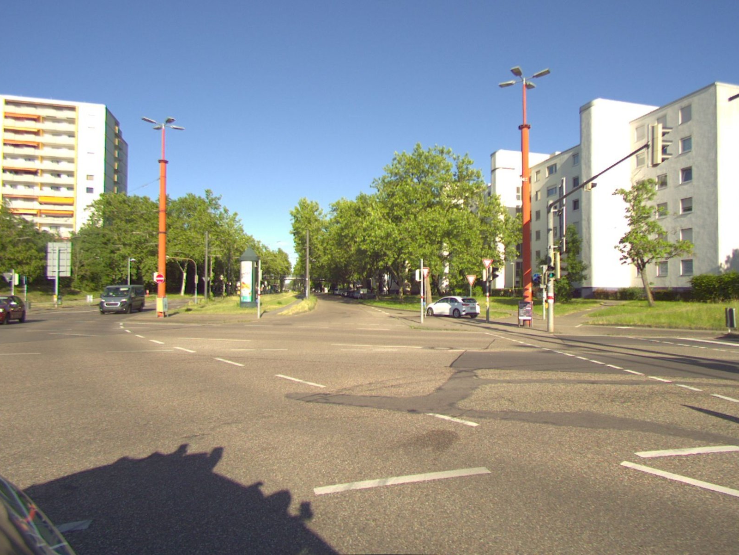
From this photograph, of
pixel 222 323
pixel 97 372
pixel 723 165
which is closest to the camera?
pixel 97 372

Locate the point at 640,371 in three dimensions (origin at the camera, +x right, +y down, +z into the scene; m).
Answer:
(5.34, 1.78, 8.88)

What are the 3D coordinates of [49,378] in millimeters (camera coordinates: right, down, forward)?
(-5912, 1816, 8769)

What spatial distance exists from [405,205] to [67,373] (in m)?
39.6

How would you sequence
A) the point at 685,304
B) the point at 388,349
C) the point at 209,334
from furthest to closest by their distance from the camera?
1. the point at 685,304
2. the point at 209,334
3. the point at 388,349

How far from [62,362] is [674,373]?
43.4ft

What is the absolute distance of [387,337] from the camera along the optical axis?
19.5 meters

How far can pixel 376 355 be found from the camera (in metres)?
12.2

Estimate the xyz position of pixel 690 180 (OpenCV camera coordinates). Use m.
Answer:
(29.06, -8.53, 40.58)

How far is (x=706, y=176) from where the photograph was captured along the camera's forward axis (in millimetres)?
39192

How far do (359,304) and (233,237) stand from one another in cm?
2483

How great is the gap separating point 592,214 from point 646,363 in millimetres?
41432

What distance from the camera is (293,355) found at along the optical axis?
12.5 metres

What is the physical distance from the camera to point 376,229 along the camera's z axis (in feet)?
149

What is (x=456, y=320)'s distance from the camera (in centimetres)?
3063

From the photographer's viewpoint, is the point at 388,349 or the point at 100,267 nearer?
the point at 388,349

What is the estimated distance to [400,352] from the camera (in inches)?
519

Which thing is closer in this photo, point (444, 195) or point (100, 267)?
point (444, 195)

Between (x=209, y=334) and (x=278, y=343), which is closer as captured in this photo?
(x=278, y=343)

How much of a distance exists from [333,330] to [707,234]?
35436 millimetres

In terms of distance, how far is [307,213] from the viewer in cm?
5989

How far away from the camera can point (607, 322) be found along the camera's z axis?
26990mm

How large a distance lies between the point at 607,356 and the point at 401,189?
35987 mm
